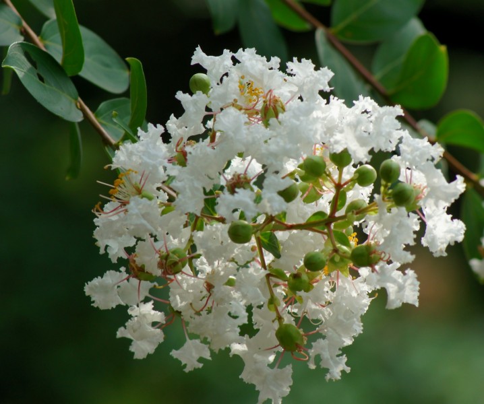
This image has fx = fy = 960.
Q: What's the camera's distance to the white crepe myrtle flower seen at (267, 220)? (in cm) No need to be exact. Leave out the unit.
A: 30
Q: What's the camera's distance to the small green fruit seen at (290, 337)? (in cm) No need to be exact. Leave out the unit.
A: 31
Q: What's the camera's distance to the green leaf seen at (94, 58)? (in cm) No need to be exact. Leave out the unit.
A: 41
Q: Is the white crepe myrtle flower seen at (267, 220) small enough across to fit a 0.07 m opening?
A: No
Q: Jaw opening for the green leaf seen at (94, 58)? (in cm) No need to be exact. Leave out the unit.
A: 2
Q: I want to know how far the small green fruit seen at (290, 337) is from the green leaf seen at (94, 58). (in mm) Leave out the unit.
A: 168
